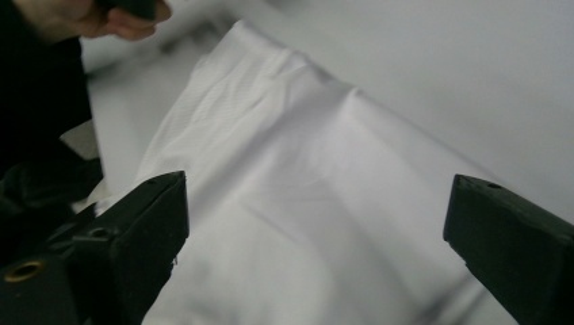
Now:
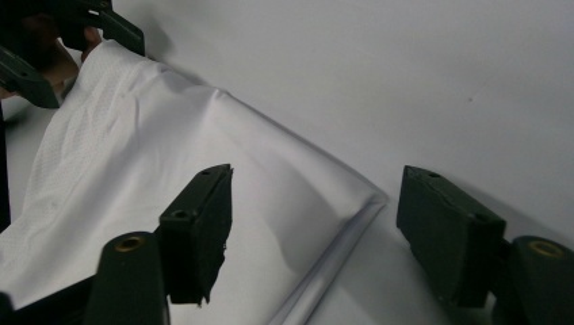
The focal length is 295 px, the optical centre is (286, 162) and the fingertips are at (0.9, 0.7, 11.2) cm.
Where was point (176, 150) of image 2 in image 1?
[314, 136]
